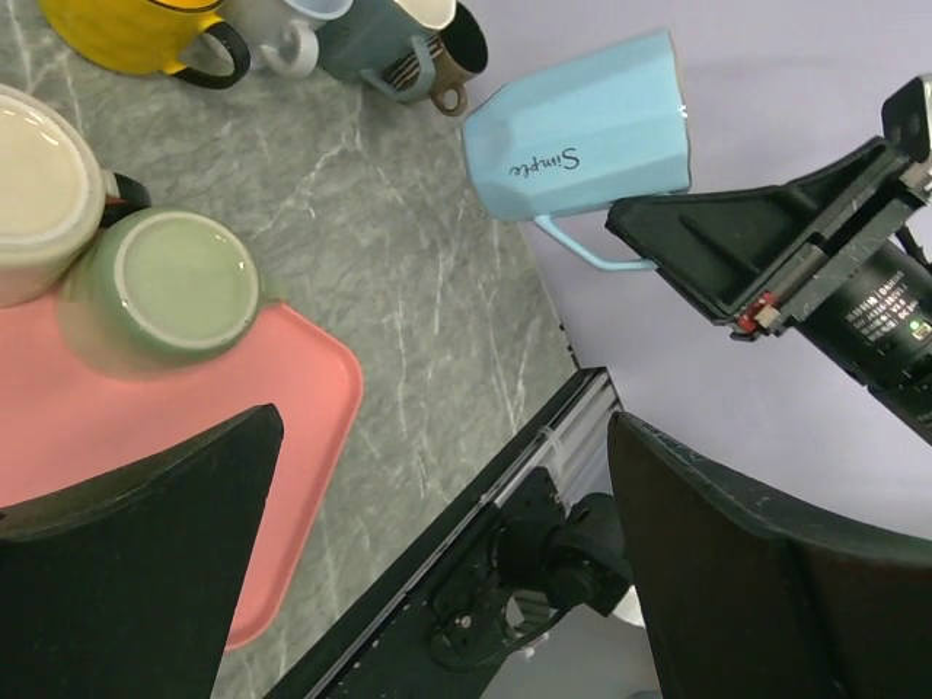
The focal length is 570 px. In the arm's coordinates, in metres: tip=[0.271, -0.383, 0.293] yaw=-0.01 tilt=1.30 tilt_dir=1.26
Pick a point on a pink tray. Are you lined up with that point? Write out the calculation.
Pink tray: pixel (73, 423)
Spot straight below the gripper: (113, 471)
Offset right in the image: about -0.025 m
Offset up in the image: about 0.026 m
Image right, in the arm's axes = (cos(yaw), sin(yaw)) = (cos(-0.01), sin(-0.01)) = (1.000, -0.010)
Image up, in the arm's axes = (-sin(yaw), cos(yaw)) = (0.010, 1.000)
Move = offset right * image right + offset up * image up = -0.025 * (1.000, -0.010) + 0.026 * (0.010, 1.000) = (-0.025, 0.026) m
Target = tip + move = (0.271, -0.383) + (-0.025, 0.026) = (0.246, -0.357) m
Length of the move = sqrt((-0.025)^2 + 0.026^2) = 0.036 m
Lined up (within 0.02 m)? 0.036 >= 0.02, so no
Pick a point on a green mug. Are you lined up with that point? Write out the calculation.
Green mug: pixel (163, 294)
Spot straight below the gripper: (113, 471)
Offset right in the image: about -0.017 m (as if seen from straight overhead; perspective puts the point's pixel right of the landing spot)
Offset up in the image: about 0.080 m
Image right, in the arm's axes = (cos(yaw), sin(yaw)) = (cos(-0.01), sin(-0.01)) = (1.000, -0.010)
Image up, in the arm's axes = (-sin(yaw), cos(yaw)) = (0.010, 1.000)
Move = offset right * image right + offset up * image up = -0.017 * (1.000, -0.010) + 0.080 * (0.010, 1.000) = (-0.016, 0.080) m
Target = tip + move = (0.271, -0.383) + (-0.016, 0.080) = (0.255, -0.303) m
Length of the move = sqrt((-0.016)^2 + 0.080^2) = 0.082 m
Lined up (within 0.02 m)? 0.082 >= 0.02, so no
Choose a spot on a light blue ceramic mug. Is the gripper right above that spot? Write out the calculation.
Light blue ceramic mug: pixel (584, 134)
Spot straight below the gripper: (113, 471)
Offset right in the image: about 0.101 m
Offset up in the image: about 0.152 m
Image right, in the arm's axes = (cos(yaw), sin(yaw)) = (cos(-0.01), sin(-0.01)) = (1.000, -0.010)
Image up, in the arm's axes = (-sin(yaw), cos(yaw)) = (0.010, 1.000)
Move = offset right * image right + offset up * image up = 0.101 * (1.000, -0.010) + 0.152 * (0.010, 1.000) = (0.103, 0.151) m
Target = tip + move = (0.271, -0.383) + (0.103, 0.151) = (0.374, -0.232) m
Length of the move = sqrt(0.103^2 + 0.151^2) = 0.183 m
Lined up (within 0.02 m)? 0.183 >= 0.02, so no
